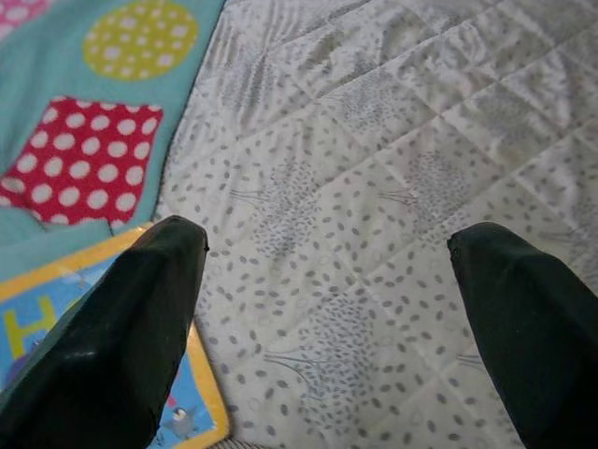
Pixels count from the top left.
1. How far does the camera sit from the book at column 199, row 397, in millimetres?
295 mm
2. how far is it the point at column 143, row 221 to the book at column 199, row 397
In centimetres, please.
17.3 cm
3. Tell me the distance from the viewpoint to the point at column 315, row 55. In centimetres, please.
47.3 cm
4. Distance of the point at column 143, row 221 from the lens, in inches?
14.5 in
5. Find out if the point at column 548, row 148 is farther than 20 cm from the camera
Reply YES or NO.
YES
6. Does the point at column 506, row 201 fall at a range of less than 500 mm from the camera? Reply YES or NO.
YES
